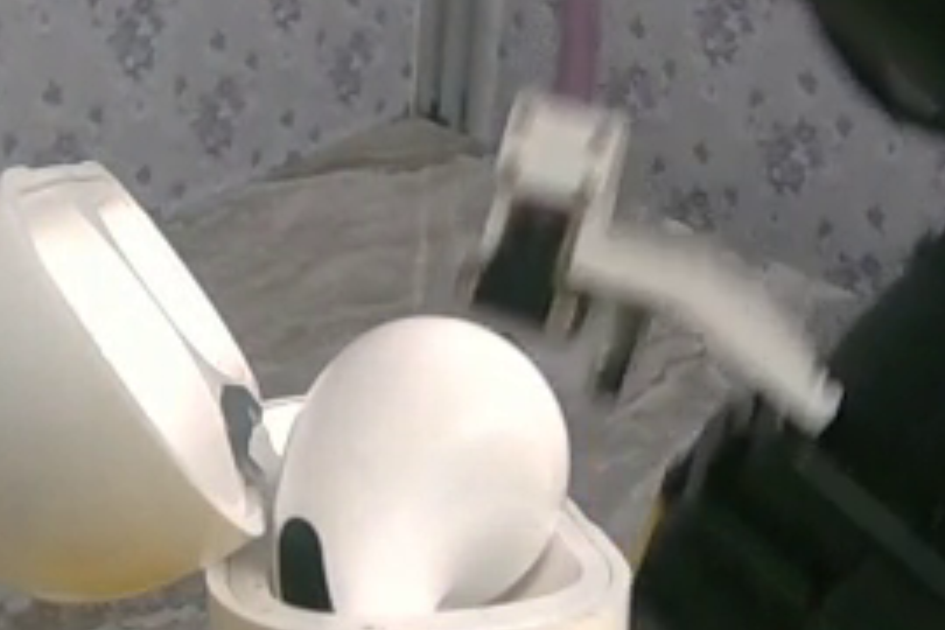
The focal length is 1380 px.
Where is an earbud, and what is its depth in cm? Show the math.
Location: (428, 453)
Edges: (281, 467), (568, 467)
Apparent span = 568 - 281 = 287 px
Real span ≈ 1.5 cm
Depth = focal length × real span / apparent span = 1380 × 1.5 / 287 = 7.2 cm
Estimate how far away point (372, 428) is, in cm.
6.9
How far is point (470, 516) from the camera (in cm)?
6.9
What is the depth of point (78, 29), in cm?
71.1
